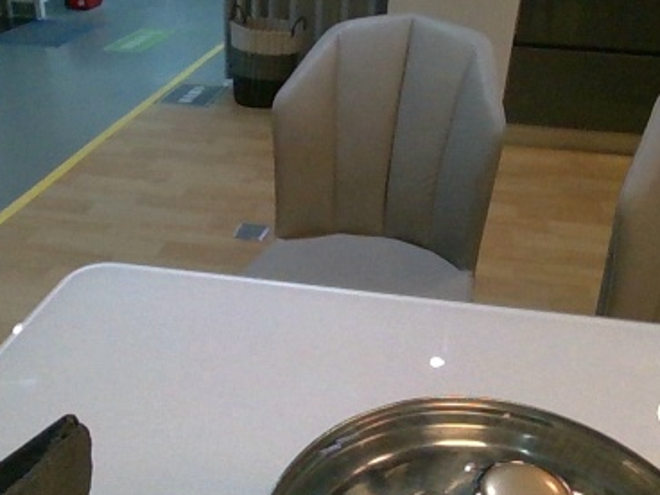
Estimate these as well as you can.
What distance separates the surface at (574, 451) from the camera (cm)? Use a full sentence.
Along the camera's viewing axis, the surface at (574, 451) is 40.0cm out.
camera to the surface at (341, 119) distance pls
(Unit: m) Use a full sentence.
From the viewpoint of this photo, the surface at (341, 119) is 1.549m away.
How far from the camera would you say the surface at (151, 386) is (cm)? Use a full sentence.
The distance between the lens and the surface at (151, 386) is 67.3cm.
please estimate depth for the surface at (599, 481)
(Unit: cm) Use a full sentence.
The estimated depth of the surface at (599, 481) from the camera is 38.9cm.
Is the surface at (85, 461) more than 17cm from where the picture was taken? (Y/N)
N.
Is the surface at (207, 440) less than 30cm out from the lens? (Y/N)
N.
